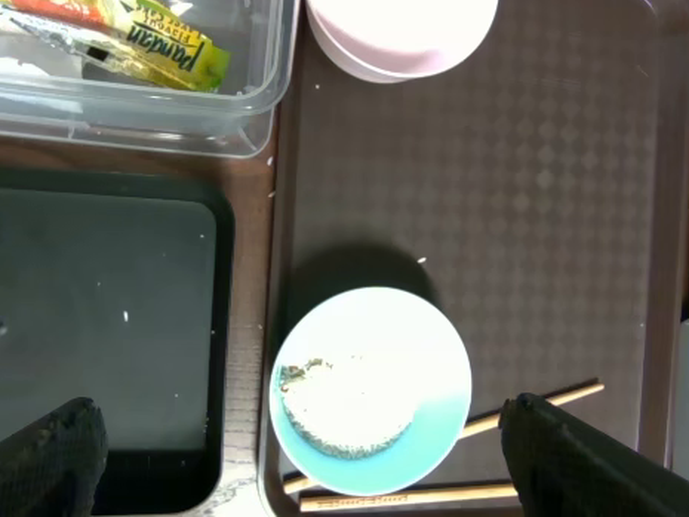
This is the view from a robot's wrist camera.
The real-world width of the light-blue bowl seen at [374, 317] is close to 117 mm.
